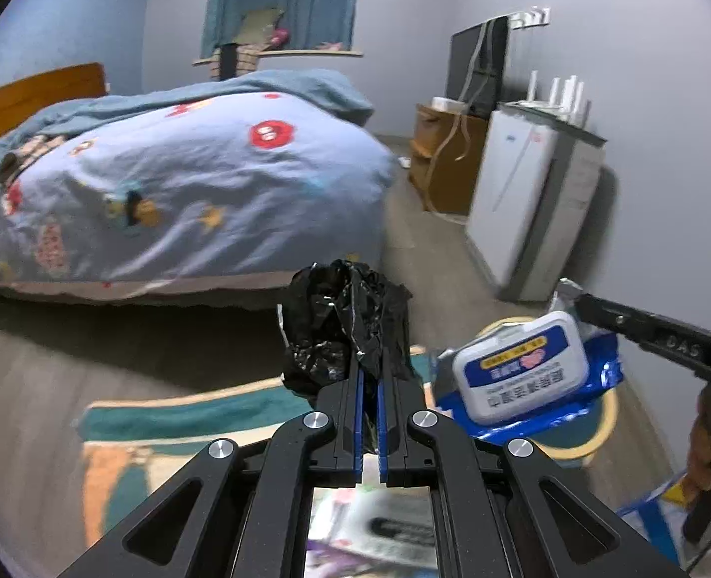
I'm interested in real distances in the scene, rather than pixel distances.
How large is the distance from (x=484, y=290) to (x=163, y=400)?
948mm

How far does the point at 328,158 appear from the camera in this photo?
43.3cm

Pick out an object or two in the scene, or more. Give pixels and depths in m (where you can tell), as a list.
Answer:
- wooden cabinet (447,154): 1.238 m
- pack (517,369)
- blue patterned quilt (172,179): 0.450 m
- crumpled black plastic bag (342,324): 0.130 m

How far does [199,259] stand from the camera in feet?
1.55

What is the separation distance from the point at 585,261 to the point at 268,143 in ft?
3.21

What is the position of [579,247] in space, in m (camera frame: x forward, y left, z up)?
(0.829, -0.754, 0.140)

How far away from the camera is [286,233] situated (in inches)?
17.39

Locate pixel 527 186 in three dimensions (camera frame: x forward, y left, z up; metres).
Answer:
(0.732, -0.478, 0.288)

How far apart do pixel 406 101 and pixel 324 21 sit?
4.087 ft

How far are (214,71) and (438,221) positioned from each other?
8.323 ft

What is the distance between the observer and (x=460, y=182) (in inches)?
51.84

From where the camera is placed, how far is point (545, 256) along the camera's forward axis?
0.82 meters

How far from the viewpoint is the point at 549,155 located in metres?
0.63

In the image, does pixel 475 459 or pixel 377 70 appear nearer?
pixel 475 459

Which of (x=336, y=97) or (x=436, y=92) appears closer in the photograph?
(x=336, y=97)

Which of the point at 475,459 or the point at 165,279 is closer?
the point at 475,459

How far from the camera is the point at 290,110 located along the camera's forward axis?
1.615 ft

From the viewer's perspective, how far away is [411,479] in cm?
6.6
